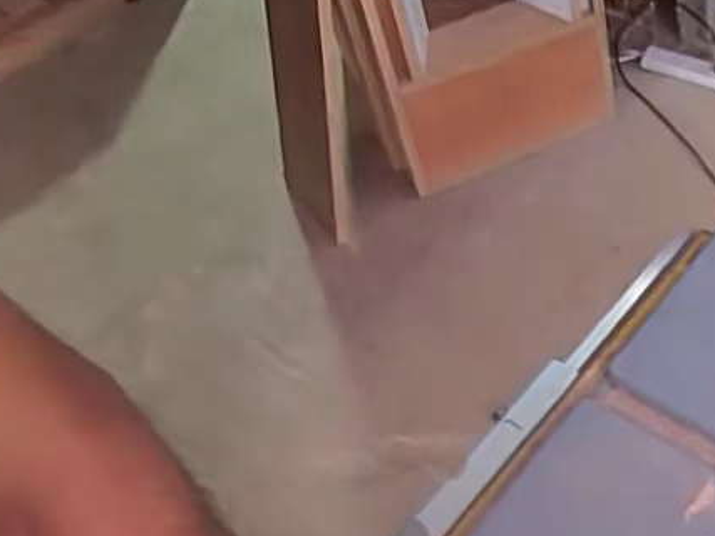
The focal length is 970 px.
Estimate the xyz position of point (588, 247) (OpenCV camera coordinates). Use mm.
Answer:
(402, -33, 1684)

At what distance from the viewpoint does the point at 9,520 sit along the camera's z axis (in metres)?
0.424

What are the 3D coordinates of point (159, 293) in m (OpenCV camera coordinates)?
(-0.339, 0.040, 1.916)

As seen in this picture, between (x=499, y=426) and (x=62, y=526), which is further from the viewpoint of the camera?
(x=499, y=426)

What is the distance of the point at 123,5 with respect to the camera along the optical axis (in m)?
2.431

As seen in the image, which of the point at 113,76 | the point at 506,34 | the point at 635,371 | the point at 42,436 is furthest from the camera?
the point at 113,76

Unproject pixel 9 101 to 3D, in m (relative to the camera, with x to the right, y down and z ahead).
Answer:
(-0.739, -0.376, 2.360)

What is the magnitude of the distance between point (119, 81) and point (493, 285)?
1123 mm

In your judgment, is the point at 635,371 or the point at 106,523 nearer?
the point at 106,523

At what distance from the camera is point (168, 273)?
1.948 meters

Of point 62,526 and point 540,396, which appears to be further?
point 540,396

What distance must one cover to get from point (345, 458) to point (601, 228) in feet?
1.883

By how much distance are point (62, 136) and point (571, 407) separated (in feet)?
6.320

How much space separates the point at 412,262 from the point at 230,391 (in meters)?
0.359

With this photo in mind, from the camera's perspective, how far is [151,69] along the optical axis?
7.824 ft

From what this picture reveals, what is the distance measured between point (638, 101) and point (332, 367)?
2.632 ft

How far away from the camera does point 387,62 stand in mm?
1660

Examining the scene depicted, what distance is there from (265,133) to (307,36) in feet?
0.812

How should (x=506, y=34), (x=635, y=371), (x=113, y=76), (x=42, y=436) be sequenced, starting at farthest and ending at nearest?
(x=113, y=76) → (x=506, y=34) → (x=635, y=371) → (x=42, y=436)

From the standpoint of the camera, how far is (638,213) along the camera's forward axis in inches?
67.74

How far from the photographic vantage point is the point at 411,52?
64.76 inches

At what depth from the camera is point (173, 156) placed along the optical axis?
6.869 ft

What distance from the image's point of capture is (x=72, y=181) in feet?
7.145
